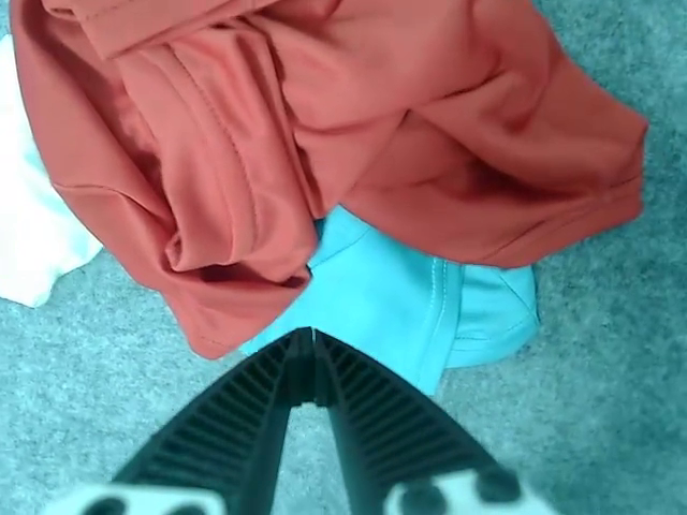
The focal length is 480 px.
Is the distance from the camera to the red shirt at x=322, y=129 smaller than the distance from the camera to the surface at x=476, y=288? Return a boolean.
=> True
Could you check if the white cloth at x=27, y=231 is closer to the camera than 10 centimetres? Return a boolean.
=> False
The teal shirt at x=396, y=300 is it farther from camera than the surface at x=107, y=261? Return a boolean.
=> False
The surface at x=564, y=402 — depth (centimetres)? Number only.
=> 24.9
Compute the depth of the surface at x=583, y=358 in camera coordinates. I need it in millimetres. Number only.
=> 245
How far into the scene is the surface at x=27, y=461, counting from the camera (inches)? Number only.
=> 10.9
